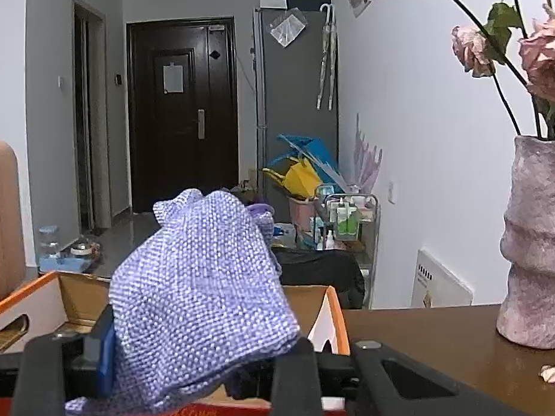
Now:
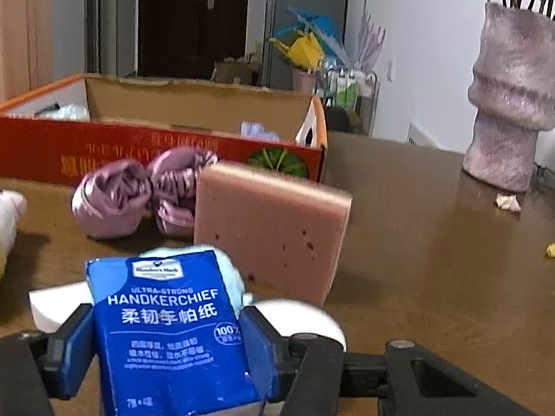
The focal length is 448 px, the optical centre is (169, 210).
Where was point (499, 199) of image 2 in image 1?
[544, 372]
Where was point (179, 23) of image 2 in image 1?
[171, 155]
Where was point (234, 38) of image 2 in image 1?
[226, 167]
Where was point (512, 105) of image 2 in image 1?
[554, 258]
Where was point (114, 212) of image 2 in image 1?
out of view
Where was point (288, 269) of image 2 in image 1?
out of view
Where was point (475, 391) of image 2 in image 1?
on the gripper
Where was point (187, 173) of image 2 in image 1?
out of view
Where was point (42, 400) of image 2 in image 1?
on the gripper
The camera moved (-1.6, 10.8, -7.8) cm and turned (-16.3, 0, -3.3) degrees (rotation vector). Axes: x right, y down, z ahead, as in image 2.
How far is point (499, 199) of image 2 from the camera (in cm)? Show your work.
Match in image 1: (544, 372)
Lens distortion: too large to triangulate
Estimated depth ≈ 42.8 cm
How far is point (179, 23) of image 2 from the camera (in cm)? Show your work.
Match in image 1: (171, 155)
Lens distortion: too large to triangulate
Estimated depth ≈ 460.5 cm
